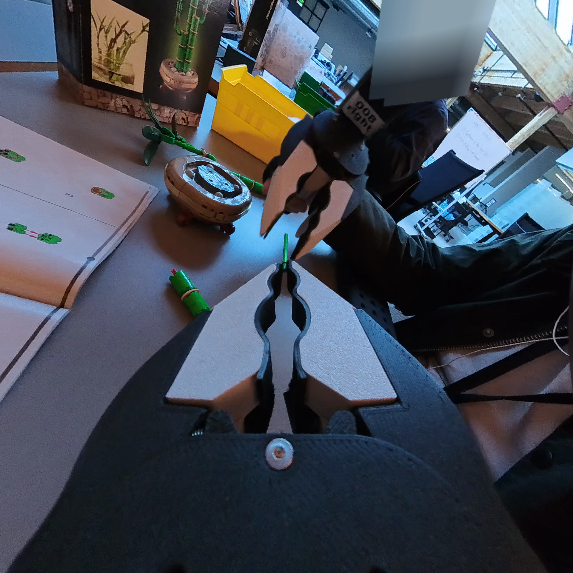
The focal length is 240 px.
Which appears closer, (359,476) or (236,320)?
(359,476)

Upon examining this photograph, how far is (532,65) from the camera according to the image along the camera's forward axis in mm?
4385

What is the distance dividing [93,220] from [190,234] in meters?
0.09

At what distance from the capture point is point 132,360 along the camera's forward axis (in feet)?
0.58

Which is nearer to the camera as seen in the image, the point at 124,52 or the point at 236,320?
the point at 236,320

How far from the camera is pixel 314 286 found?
4.31 inches

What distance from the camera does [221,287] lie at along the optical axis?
0.26 meters

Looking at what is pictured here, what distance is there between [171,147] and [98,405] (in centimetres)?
38.1

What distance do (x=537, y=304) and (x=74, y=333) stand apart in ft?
1.59

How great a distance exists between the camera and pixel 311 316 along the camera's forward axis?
92 millimetres

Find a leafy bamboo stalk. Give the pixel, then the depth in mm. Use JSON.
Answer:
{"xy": [168, 138], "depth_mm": 327}

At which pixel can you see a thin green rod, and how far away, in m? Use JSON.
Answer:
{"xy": [285, 249], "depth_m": 0.170}

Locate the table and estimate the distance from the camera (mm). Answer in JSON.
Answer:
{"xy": [143, 334], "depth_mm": 192}

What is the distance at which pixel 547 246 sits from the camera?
13.11 inches

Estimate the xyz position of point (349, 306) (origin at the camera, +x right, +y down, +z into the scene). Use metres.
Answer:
(0.026, 0.008, 0.098)

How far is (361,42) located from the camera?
485.3 centimetres

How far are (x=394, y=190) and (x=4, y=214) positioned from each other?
4.236ft

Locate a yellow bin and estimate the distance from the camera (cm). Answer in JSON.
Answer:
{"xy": [248, 124], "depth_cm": 49.0}

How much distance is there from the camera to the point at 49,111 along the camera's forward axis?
0.941 feet

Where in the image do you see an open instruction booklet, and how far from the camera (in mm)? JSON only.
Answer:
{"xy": [62, 201], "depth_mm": 221}

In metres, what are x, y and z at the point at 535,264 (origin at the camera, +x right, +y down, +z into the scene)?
(0.338, -0.030, 0.326)

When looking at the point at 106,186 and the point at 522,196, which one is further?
the point at 522,196
